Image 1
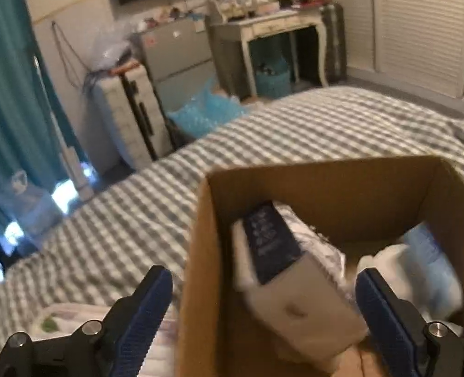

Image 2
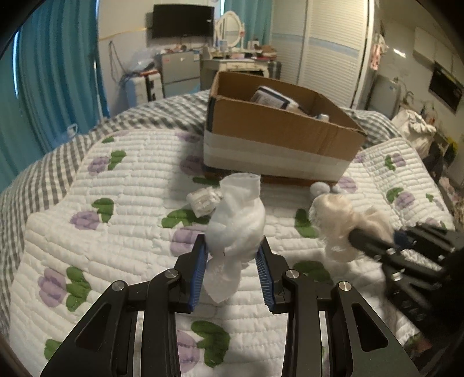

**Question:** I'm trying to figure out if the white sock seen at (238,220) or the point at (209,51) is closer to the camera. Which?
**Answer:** white sock seen at (238,220)

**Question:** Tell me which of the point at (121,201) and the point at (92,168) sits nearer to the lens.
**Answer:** point at (121,201)

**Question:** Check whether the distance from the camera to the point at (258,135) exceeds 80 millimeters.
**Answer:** yes

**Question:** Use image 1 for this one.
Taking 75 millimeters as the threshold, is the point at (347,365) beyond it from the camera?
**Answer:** yes

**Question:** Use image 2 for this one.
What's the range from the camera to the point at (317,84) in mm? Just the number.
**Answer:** 1791

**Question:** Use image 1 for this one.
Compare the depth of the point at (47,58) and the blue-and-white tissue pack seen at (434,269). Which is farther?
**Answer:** point at (47,58)

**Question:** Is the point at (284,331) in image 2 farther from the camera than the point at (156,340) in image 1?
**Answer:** no

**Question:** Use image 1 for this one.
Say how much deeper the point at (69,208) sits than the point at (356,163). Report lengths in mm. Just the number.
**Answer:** 1406

